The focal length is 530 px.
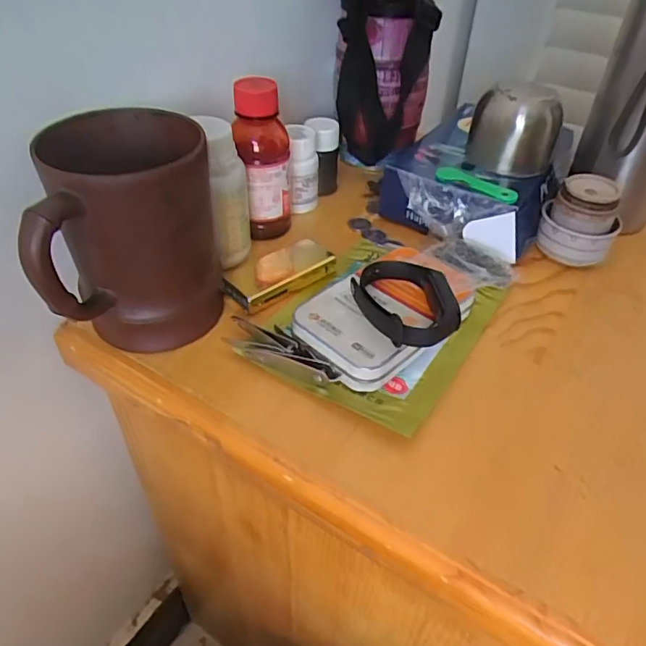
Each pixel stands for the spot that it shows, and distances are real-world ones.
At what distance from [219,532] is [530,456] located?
241 mm

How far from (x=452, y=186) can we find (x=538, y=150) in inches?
2.77

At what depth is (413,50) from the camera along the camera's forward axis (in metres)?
0.422

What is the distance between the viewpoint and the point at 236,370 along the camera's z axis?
30.5 centimetres

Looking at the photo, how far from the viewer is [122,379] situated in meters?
0.304

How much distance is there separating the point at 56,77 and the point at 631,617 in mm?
788

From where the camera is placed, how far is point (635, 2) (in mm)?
351

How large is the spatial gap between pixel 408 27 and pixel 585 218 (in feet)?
0.663

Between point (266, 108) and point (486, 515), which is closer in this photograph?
point (486, 515)

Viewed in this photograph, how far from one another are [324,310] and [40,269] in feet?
0.484

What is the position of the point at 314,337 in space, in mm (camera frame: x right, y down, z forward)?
(-5, 8, 295)

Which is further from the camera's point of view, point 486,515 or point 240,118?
point 240,118

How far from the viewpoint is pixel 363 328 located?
0.302 metres

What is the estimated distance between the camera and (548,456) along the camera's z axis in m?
0.266

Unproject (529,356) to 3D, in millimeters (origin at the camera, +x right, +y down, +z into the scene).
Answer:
(123, 20, 319)

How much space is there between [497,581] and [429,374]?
0.372 feet

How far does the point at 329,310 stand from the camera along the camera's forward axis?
0.311 metres

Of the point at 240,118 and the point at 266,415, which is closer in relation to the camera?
the point at 266,415

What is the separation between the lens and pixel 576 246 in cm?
36.8

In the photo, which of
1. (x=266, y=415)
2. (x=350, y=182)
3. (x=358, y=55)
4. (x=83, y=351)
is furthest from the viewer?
(x=350, y=182)

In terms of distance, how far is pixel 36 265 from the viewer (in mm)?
238

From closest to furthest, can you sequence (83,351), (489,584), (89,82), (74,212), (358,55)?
(489,584) < (74,212) < (83,351) < (358,55) < (89,82)

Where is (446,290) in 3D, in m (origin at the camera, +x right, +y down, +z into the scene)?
(0.069, -0.018, 0.298)
